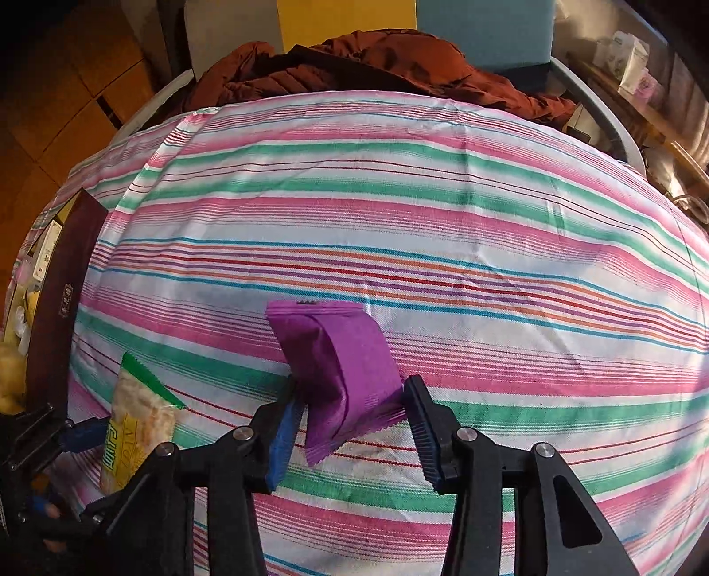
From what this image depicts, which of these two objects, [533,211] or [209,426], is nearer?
[209,426]

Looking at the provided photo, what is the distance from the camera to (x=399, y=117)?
0.200m

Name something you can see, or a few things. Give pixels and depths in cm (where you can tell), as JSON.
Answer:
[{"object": "dark maroon box", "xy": [62, 302]}, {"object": "crumpled purple packet", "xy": [340, 367], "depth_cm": 9.3}, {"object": "rust-brown jacket", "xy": [377, 58]}]

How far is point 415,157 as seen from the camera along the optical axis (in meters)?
0.178

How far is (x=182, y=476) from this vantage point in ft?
0.188

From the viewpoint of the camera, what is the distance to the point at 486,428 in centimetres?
11.4

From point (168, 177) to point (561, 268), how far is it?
0.347 m

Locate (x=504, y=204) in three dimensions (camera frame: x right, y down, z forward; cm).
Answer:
(10.5, -7.3, 15.7)

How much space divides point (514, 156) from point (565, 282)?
0.119 m

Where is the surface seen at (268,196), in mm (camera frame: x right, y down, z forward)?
(-61, -82, 178)

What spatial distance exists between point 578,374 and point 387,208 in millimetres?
157

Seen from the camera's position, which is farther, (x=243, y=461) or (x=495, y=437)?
(x=495, y=437)

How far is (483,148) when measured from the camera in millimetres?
178

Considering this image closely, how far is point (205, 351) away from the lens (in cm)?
14.2

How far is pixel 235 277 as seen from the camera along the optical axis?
15.8 cm

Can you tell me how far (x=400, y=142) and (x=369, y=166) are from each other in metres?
0.041

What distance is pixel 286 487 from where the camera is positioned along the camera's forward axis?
11.3 centimetres

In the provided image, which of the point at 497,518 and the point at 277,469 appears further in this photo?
the point at 277,469
